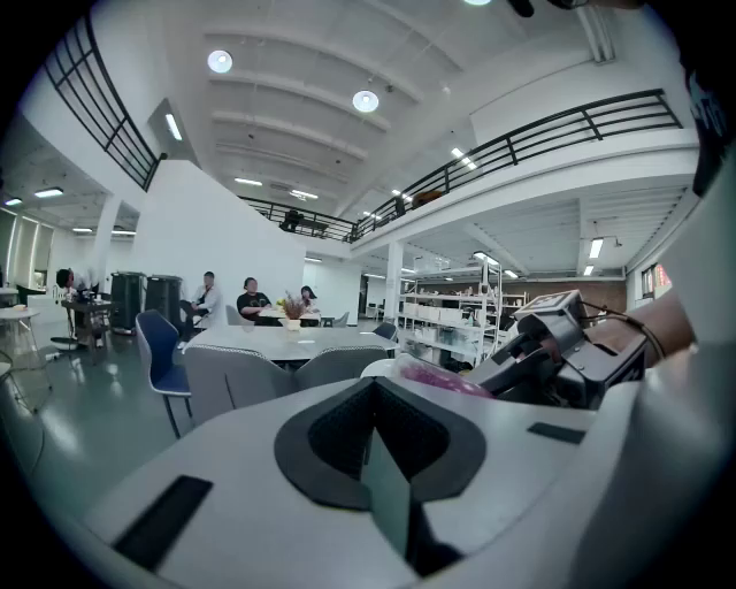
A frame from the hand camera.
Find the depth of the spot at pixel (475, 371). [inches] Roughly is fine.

6

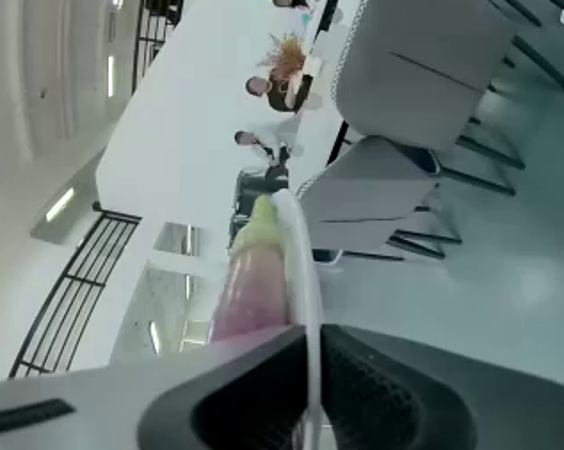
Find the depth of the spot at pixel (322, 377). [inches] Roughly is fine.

4

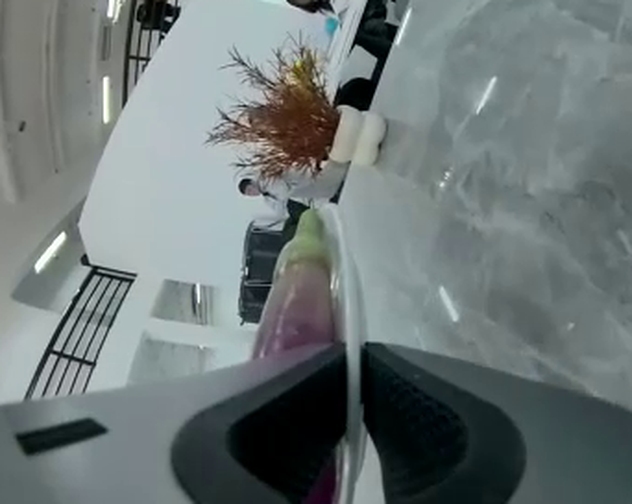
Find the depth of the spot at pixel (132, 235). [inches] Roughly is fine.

155

